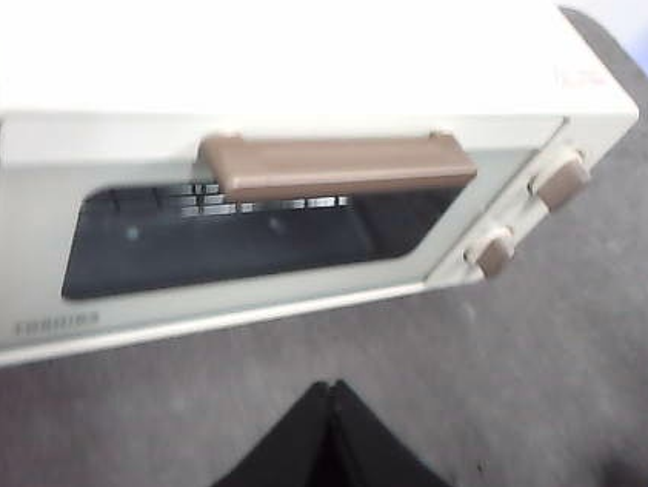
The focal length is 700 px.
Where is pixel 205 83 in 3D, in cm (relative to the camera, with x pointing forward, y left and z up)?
(28.3, 4.8, 6.4)

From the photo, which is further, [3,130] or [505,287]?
[505,287]

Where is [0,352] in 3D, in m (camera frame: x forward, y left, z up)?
(0.358, 0.165, -0.055)

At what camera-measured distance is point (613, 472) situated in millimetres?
516

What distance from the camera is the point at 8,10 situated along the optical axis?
0.263 m

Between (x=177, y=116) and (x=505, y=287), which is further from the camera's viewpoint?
(x=505, y=287)

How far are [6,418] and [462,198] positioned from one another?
0.931ft

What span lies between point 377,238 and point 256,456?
13.62 inches

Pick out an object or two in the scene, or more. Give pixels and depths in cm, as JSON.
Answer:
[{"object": "oven", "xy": [242, 31], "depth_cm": 31.4}]

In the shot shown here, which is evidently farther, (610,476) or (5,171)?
(610,476)

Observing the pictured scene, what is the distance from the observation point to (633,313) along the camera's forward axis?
64.5cm

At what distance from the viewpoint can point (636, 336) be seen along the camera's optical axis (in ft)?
2.052

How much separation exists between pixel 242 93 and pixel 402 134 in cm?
8.7

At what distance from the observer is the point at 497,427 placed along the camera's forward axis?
50.0 centimetres

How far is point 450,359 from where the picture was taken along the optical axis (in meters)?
0.520

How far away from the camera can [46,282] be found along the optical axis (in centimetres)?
32.4

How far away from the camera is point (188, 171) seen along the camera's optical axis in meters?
0.298

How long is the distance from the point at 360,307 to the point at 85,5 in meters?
0.302
